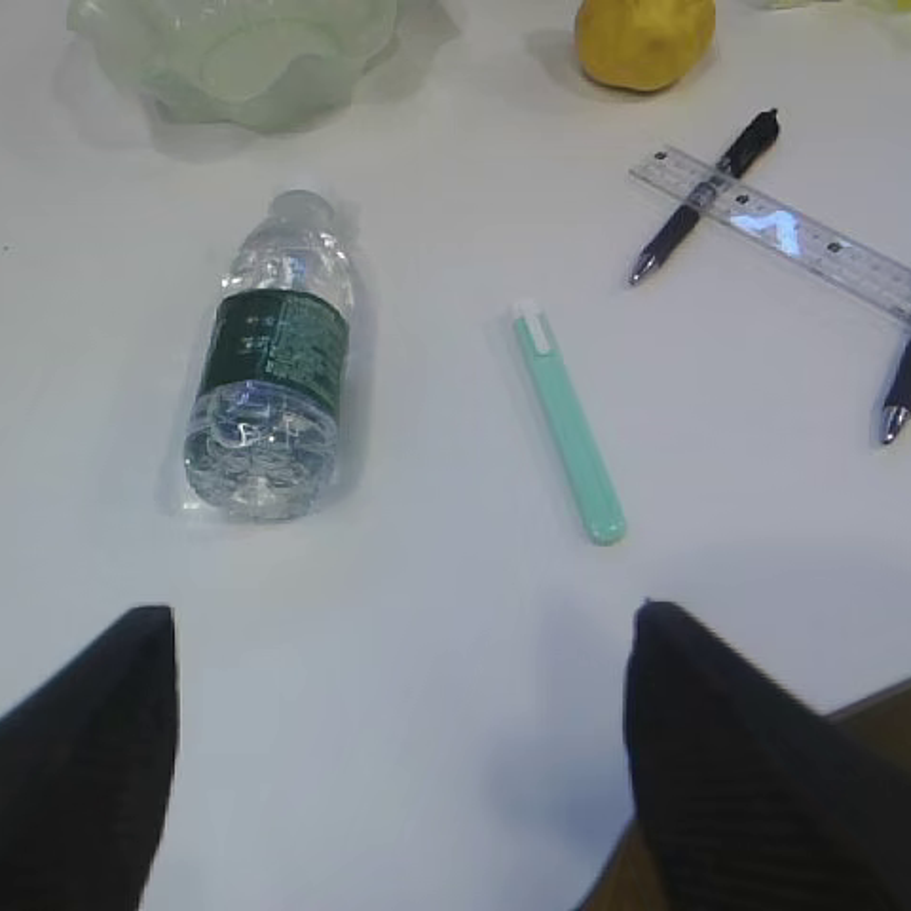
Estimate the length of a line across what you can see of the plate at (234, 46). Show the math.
Actual size: about 15.5 cm
Edges: (103, 66), (371, 66)
Size in pixels = 371 - 103 = 268 px
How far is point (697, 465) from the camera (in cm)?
38.5
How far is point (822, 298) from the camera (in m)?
0.428
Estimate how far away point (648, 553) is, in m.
0.365
